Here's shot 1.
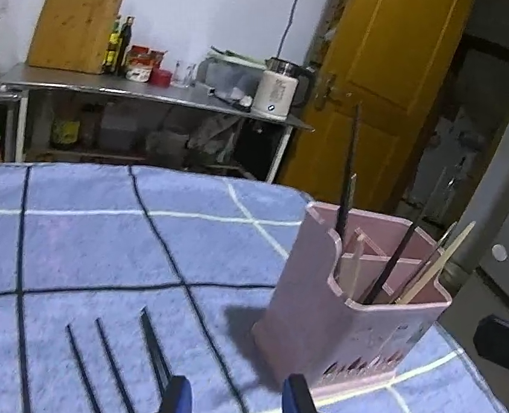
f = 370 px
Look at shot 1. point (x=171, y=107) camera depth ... 1.62 m
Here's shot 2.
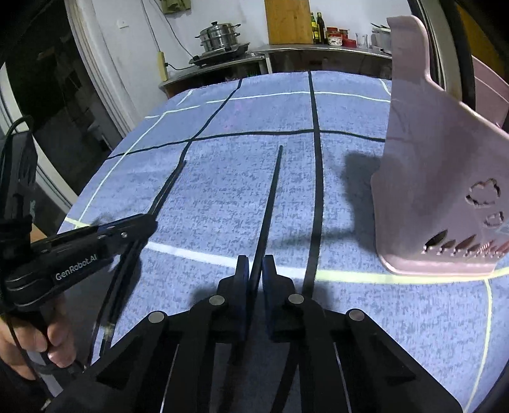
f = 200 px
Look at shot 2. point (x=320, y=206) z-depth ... 0.14 m
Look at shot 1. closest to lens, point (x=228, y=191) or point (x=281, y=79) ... Point (x=228, y=191)
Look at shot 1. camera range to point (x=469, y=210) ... 2.78 m
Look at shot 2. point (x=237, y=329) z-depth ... 0.07 m
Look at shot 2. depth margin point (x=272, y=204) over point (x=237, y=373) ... 0.07 m
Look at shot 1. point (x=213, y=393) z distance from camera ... 0.26 m
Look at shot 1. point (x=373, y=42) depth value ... 1.56 m
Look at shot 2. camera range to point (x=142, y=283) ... 0.14 m
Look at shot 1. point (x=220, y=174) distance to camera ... 1.73 m
